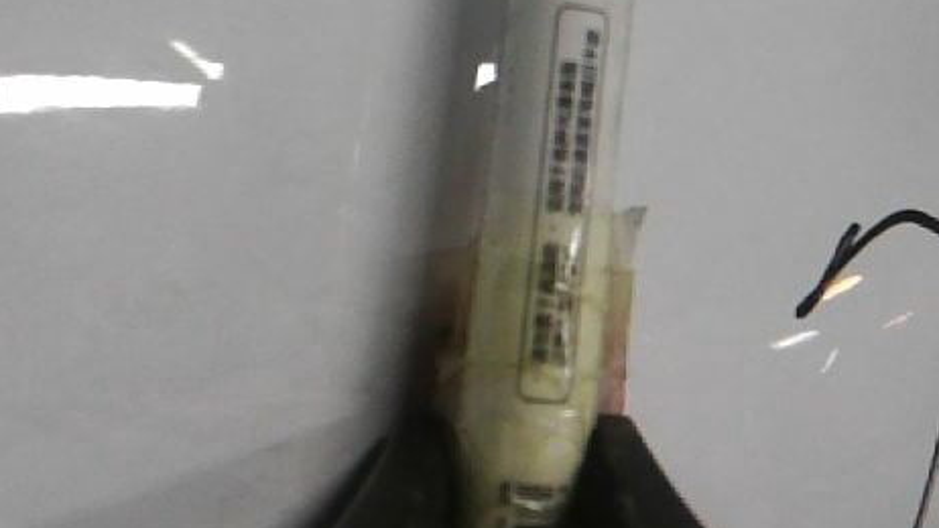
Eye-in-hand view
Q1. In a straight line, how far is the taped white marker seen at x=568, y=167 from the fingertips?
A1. About 43 mm.

